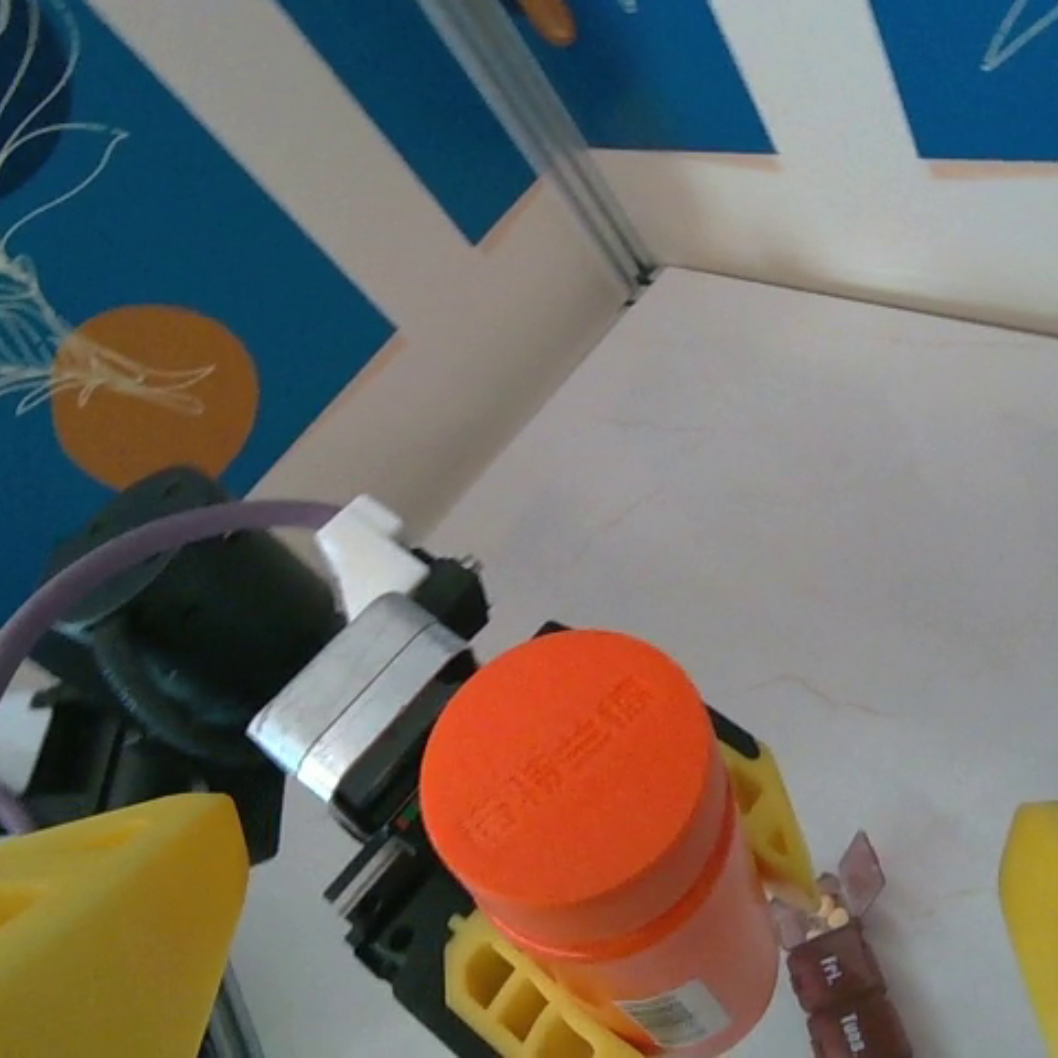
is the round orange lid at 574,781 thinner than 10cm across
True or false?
true
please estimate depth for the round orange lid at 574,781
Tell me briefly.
Approximately 13.4cm.
